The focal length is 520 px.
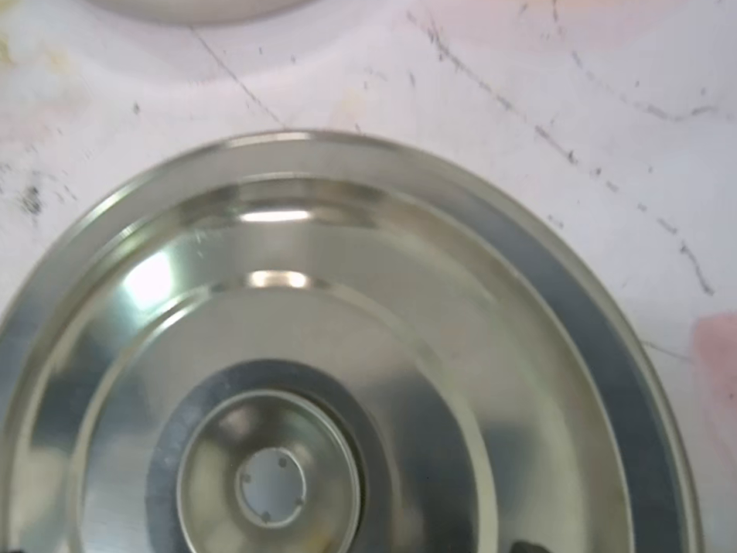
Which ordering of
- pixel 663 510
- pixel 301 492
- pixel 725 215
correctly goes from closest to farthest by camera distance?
pixel 301 492, pixel 663 510, pixel 725 215

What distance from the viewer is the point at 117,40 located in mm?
236

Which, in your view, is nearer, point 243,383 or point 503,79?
point 243,383

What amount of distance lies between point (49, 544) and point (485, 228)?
0.199m

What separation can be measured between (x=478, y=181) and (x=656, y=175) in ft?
0.207

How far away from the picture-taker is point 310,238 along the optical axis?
0.662ft

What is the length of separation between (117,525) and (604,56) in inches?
10.01

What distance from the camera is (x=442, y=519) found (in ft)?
0.564

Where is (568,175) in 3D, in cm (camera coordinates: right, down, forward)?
(7.3, -3.6, 22.0)

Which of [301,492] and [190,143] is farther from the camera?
[190,143]

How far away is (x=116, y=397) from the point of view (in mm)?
183

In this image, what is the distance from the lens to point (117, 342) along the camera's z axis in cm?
18.9

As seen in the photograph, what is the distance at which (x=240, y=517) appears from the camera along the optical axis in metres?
0.162

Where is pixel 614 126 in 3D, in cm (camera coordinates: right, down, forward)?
(9.1, -5.4, 22.5)

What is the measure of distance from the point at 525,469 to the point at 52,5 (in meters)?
0.290

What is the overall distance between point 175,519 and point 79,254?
111mm

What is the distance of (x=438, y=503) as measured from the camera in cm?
17.3

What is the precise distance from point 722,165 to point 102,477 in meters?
0.253

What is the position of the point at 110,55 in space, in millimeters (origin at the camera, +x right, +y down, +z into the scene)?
(-125, -101, 233)

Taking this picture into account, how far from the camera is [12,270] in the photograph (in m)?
0.204

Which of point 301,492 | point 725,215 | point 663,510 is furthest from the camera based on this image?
point 725,215

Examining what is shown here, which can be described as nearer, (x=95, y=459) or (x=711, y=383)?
(x=95, y=459)

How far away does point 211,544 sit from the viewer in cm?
15.9
